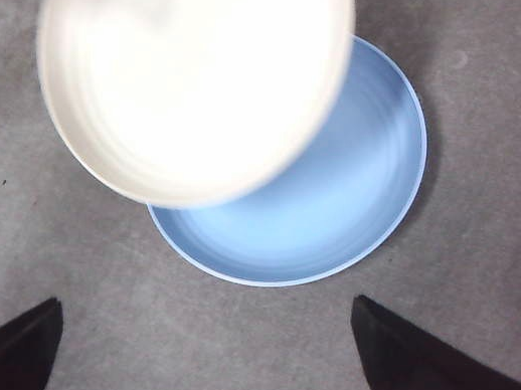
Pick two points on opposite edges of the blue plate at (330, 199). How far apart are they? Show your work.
Physical size ≈ 18.0 cm
Opposite edges: (207, 272), (418, 100)
Size in the image = √((418 − 207)² + (272 − 100)²) = 272 px
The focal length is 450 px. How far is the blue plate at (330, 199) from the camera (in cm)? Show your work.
Distance from the camera = focal length × physical size / size in the image = 450 × 18.0 / 272 = 29.8 cm
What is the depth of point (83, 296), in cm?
35.4
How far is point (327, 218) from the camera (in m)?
0.314
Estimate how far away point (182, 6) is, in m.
0.272
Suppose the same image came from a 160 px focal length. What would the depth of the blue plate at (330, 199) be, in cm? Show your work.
Distance from the camera = focal length × physical size / size in the image = 160 × 18.0 / 272 = 10.6 cm
